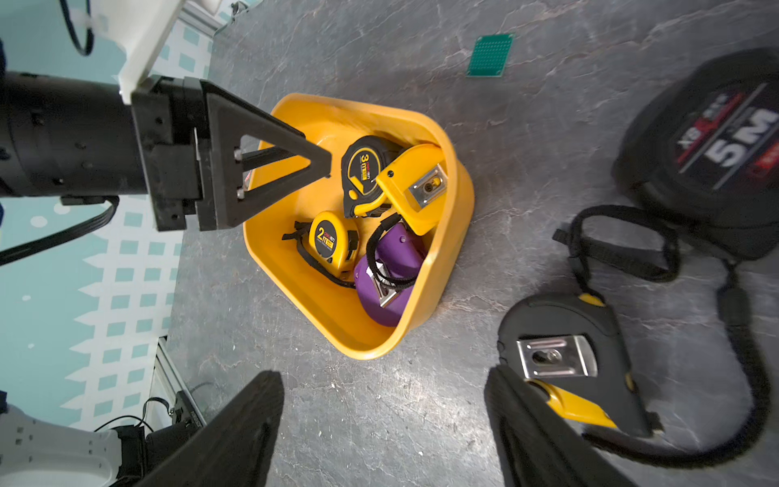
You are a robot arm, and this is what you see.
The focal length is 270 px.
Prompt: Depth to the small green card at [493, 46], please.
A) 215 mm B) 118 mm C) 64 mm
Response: A

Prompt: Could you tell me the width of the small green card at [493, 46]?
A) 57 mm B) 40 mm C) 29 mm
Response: C

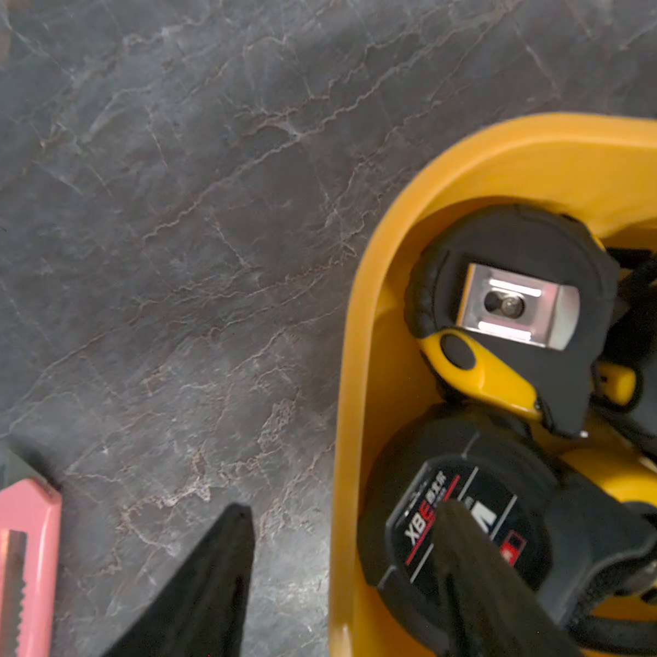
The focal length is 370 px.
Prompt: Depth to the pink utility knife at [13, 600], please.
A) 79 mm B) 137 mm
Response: B

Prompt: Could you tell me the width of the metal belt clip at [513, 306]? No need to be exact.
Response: 19 mm.

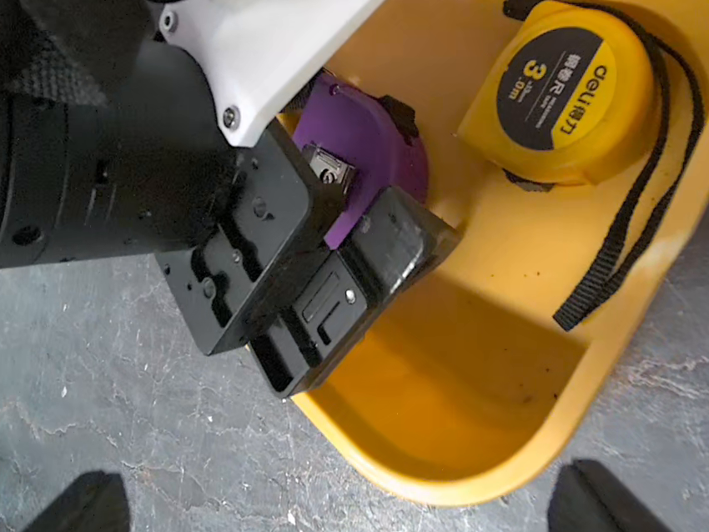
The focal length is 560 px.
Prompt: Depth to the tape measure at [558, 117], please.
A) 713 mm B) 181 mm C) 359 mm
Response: B

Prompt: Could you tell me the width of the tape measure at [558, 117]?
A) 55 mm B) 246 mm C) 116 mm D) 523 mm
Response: A

